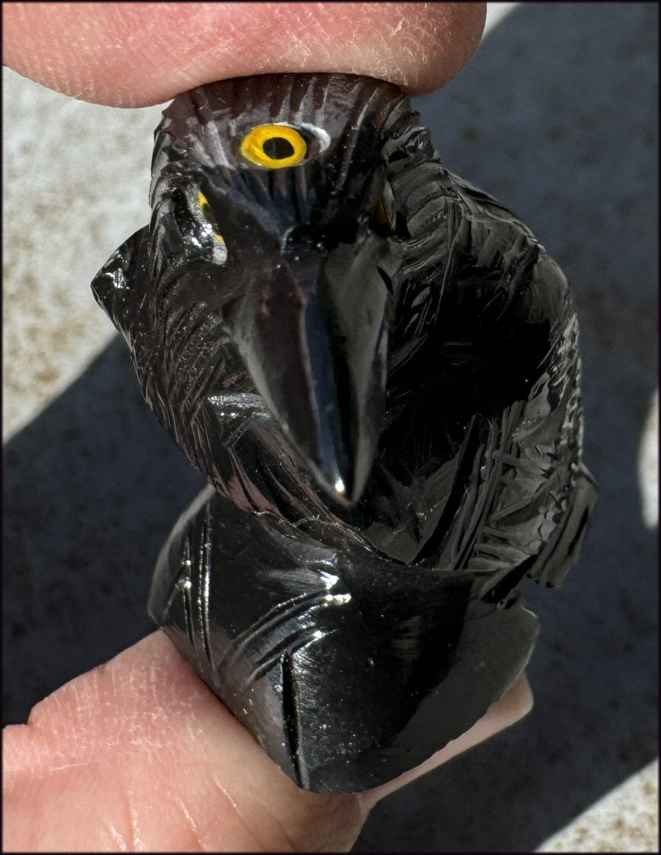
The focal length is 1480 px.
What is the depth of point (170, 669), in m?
0.11
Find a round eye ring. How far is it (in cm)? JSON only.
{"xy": [274, 146], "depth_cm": 8.3}
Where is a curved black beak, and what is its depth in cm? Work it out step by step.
Pixel: (321, 359)
Edges: (308, 241), (342, 503)
Size in pixels = √((342 - 308)² + (503 - 241)²) = 264 px
Actual size ≈ 1.5 cm
Depth = focal length × actual size / size in pixels = 1480 × 1.5 / 264 = 8.4 cm
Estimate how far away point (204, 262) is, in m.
0.09
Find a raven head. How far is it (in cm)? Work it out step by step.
Pixel: (295, 246)
Edges: (261, 78), (349, 502)
Size in pixels = √((349 - 261)² + (502 - 78)²) = 433 px
Actual size ≈ 2.4 cm
Depth = focal length × actual size / size in pixels = 1480 × 2.4 / 433 = 8.2 cm
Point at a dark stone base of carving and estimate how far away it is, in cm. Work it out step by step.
Pixel: (331, 643)
Edges: (156, 575), (488, 704)
Size in pixels = √((488 - 156)² + (704 - 575)²) = 356 px
Actual size ≈ 2.5 cm
Depth = focal length × actual size / size in pixels = 1480 × 2.5 / 356 = 10.4 cm
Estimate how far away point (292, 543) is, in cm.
10.5
